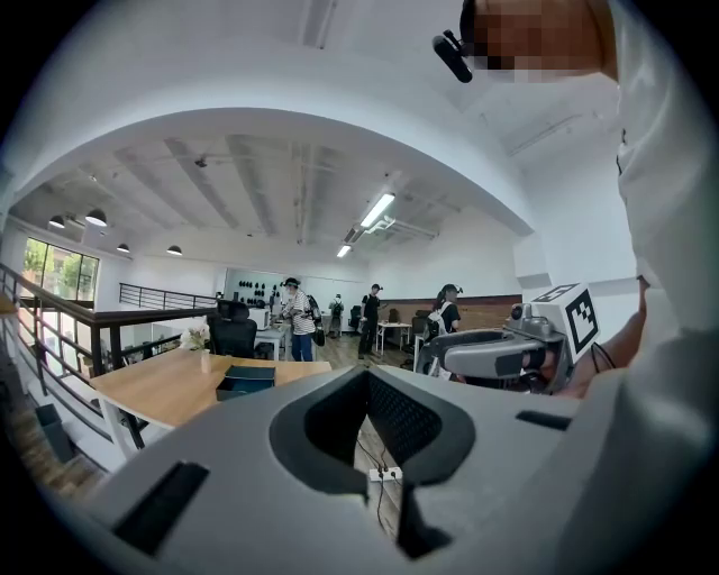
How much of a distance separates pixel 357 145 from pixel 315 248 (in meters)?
5.539

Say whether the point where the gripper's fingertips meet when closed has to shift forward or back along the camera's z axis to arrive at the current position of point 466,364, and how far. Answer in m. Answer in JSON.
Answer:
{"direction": "forward", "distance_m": 0.027}

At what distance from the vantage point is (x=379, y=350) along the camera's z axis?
432.6 centimetres

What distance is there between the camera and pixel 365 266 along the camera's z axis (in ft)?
21.008

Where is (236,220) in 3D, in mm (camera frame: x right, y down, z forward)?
(-4328, -2218, 4926)

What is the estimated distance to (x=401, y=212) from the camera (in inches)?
135.15

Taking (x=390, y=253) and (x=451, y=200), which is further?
(x=390, y=253)

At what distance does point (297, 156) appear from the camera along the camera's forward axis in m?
2.254

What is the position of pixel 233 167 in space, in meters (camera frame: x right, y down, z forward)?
(-2.636, -2.407, 2.591)

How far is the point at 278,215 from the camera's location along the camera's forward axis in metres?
4.507

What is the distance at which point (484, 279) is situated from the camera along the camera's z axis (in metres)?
2.397

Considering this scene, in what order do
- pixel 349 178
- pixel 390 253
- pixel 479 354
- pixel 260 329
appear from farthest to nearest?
pixel 390 253, pixel 349 178, pixel 260 329, pixel 479 354

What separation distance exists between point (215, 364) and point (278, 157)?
314.5cm

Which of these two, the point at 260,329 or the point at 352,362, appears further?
the point at 352,362

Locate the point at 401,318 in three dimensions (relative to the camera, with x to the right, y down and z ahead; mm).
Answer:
(1147, 966, 4668)

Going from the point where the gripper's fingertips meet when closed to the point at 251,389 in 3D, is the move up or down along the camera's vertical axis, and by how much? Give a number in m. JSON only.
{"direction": "down", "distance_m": 0.450}

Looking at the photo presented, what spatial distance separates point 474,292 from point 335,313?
13.972 feet

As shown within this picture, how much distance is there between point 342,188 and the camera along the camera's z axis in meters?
3.155

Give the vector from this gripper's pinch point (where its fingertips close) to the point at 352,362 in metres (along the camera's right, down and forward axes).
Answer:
(-0.195, 1.597, 3.284)

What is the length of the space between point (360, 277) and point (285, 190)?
3.891m

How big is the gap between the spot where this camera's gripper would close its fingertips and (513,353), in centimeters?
13.3

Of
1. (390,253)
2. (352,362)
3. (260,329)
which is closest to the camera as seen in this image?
(260,329)

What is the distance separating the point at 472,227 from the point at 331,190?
282.0 centimetres

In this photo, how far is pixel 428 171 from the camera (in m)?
1.023

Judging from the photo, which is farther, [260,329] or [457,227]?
[457,227]

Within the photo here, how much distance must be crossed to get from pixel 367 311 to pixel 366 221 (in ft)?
7.069

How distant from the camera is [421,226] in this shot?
12.326ft
